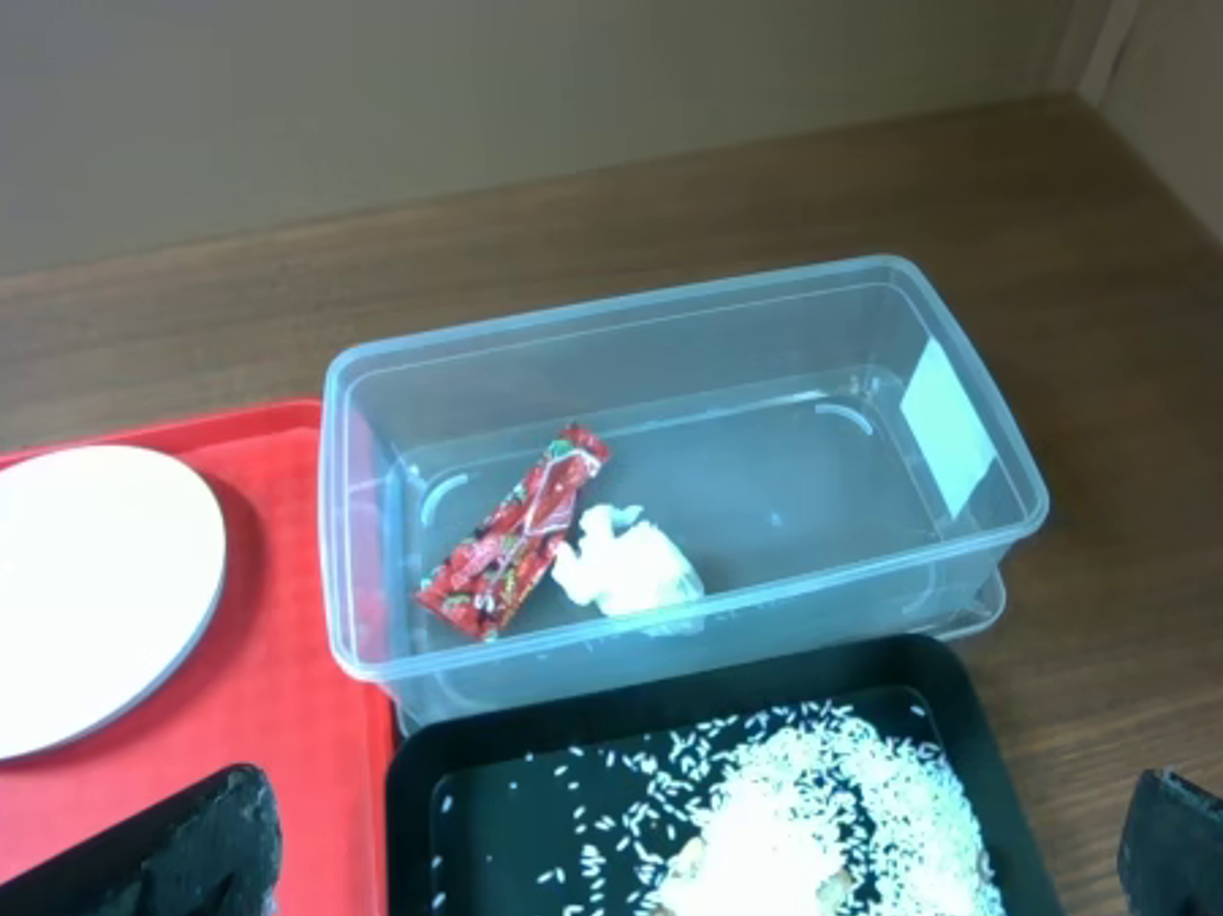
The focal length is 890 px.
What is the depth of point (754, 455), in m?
0.521
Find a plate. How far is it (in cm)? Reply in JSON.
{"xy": [39, 599], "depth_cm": 47.0}
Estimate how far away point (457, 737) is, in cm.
40.7
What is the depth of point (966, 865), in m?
0.397
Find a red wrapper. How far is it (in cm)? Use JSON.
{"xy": [474, 593], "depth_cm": 45.5}
